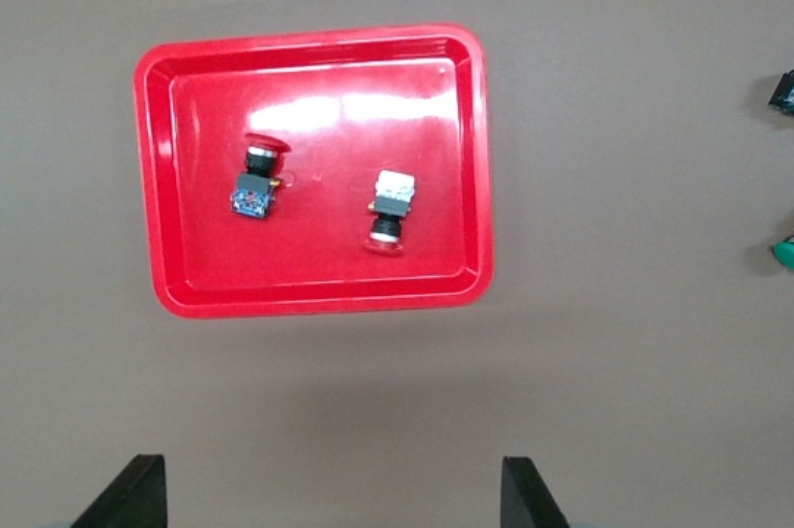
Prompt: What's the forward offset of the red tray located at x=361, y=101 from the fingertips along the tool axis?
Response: 16.1 in

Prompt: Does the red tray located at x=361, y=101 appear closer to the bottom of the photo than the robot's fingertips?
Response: no

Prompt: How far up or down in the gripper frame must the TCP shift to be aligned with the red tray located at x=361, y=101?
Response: up by 6.9 in

